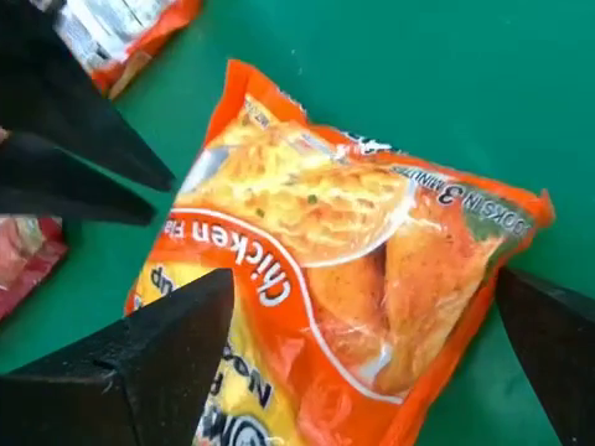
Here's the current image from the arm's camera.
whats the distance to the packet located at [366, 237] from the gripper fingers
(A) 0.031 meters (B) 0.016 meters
B
